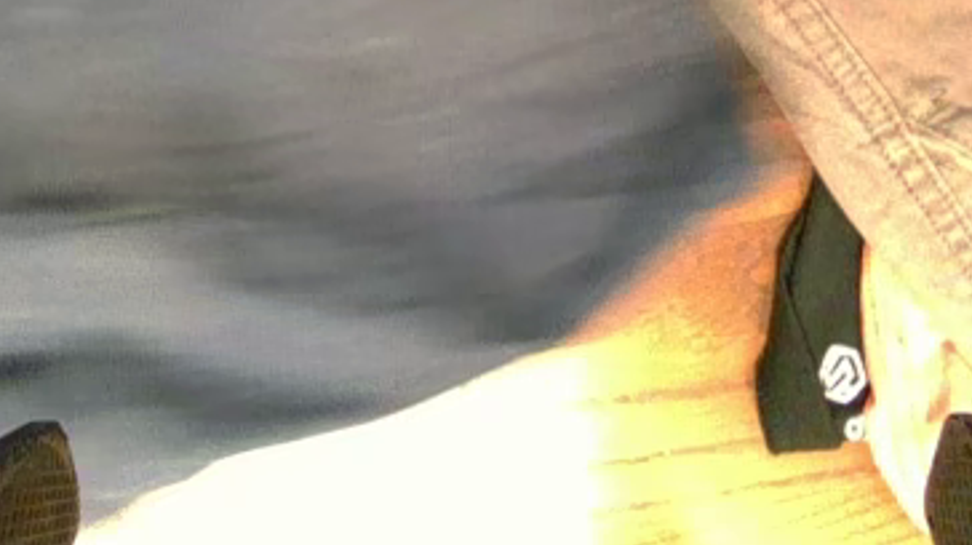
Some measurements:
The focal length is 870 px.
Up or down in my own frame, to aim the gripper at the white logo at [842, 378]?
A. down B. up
A. down
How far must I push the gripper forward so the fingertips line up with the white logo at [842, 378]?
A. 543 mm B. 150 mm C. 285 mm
B. 150 mm
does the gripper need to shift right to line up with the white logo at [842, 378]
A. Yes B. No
A. Yes
